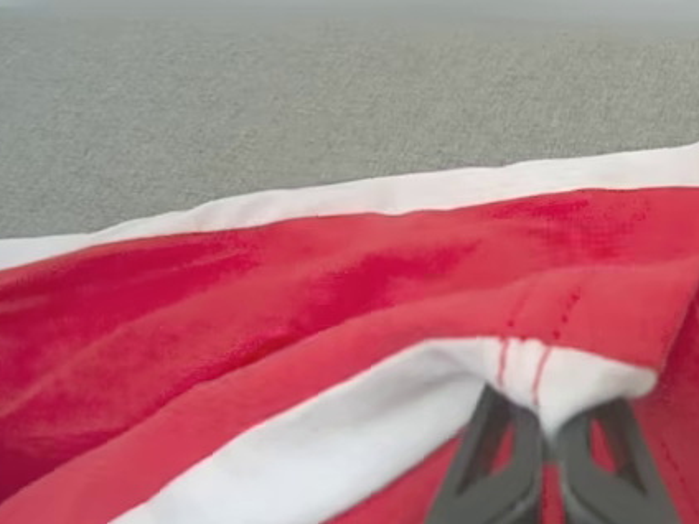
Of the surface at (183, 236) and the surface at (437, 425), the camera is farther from the surface at (183, 236).
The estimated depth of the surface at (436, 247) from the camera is 276 mm.
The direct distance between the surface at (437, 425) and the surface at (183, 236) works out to 219 mm.
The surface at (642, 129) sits 303 mm from the camera.
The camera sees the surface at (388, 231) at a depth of 291 mm.
